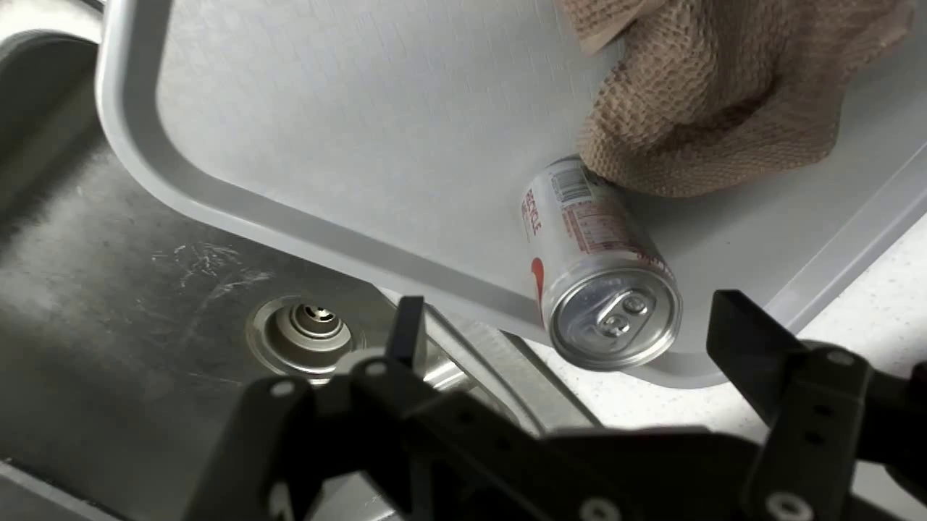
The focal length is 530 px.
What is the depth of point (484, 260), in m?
0.318
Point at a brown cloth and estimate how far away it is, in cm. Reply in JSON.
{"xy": [718, 94], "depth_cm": 22.6}
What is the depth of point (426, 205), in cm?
29.8
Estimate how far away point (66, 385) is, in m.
0.545
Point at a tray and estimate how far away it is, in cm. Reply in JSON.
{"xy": [362, 123], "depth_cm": 27.2}
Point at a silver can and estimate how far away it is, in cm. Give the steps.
Pixel: (605, 264)
Edge pixels: (535, 286), (652, 243)
Size in the image = √((652 − 535)² + (286 − 243)²) = 125 px
Real size ≈ 5.1 cm
Depth = focal length × real size / size in the image = 530 × 5.1 / 125 = 21.6 cm
